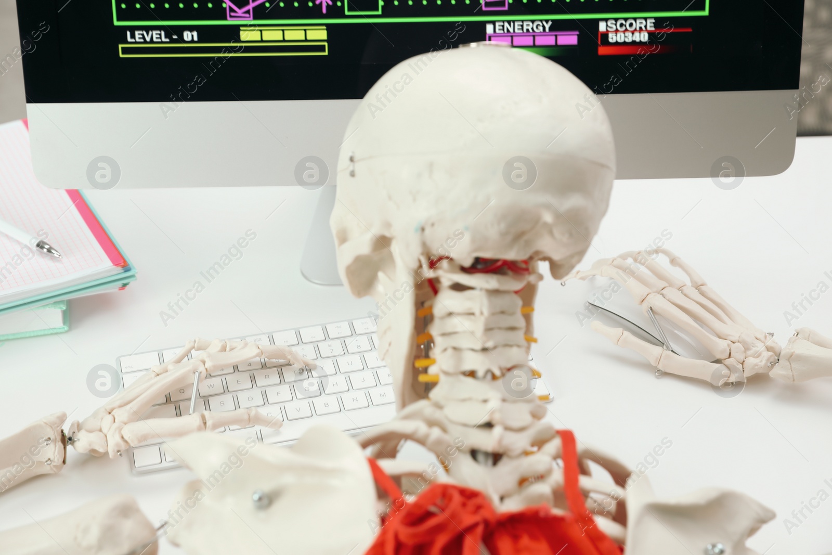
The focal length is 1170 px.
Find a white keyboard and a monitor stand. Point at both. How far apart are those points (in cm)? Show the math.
White keyboard: at (283, 388), depth ≈ 98.5 cm
Monitor stand: at (321, 244), depth ≈ 116.2 cm
Offset in the image plane ≈ 12.7 cm
Depth offset = 116.2 - 98.5 = 17.7 cm
Distance = √(offset in the image plane² + depth offset²) = √(12.7² + 17.7²) = 21.8 cm
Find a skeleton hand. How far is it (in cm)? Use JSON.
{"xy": [165, 380], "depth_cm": 94.6}
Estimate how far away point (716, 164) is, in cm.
108.6
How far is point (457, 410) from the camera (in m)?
0.77
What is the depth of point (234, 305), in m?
1.12
